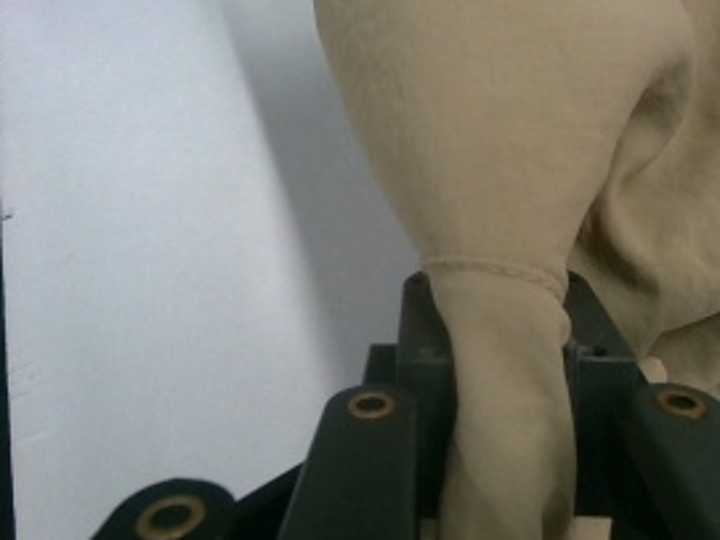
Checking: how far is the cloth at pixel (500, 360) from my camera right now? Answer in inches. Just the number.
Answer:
3.0
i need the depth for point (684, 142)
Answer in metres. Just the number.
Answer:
0.103
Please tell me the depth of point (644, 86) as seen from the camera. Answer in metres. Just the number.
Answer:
0.091
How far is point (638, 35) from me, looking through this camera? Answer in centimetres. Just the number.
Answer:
8.8
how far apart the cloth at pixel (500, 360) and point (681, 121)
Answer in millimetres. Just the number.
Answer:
63
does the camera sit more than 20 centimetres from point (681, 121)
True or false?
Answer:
false
